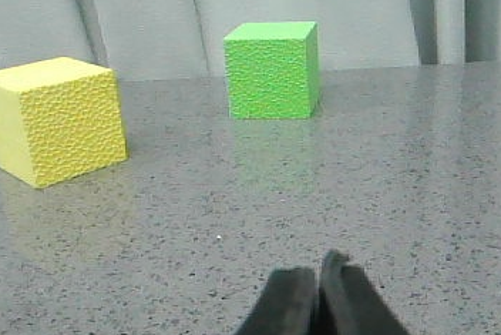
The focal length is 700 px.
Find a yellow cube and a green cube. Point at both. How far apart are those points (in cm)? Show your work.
Yellow cube: pixel (53, 111), depth ≈ 40.9 cm
Green cube: pixel (272, 57), depth ≈ 49.9 cm
Difference across the image ≈ 13.0 cm
Depth difference = 49.9 − 40.9 = 9.0 cm
Total distance = √(difference across the image² + depth difference²) = √(13.0² + 9.0²) = 15.8 cm
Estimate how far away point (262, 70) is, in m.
0.50
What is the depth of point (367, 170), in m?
0.41
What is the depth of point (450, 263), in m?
0.31
